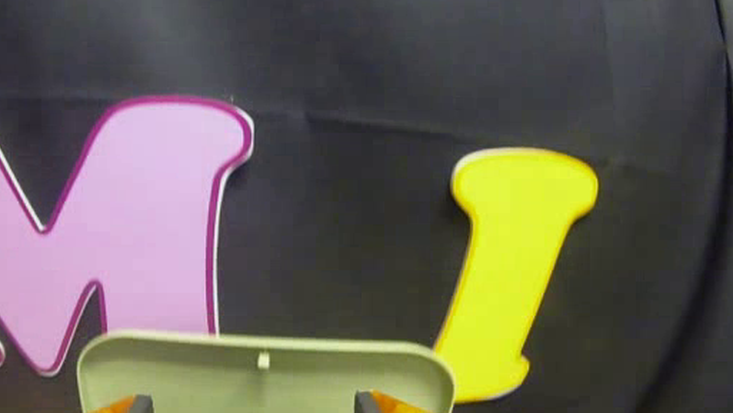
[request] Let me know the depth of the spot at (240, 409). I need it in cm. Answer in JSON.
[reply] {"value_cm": 18}
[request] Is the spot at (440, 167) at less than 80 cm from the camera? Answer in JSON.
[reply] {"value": true}
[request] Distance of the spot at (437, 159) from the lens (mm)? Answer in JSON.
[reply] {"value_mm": 371}
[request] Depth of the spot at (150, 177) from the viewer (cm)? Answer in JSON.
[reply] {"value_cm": 31}
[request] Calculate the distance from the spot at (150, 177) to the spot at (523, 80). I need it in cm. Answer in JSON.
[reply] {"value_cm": 33}
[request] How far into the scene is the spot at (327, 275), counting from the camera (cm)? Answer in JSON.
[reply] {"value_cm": 37}
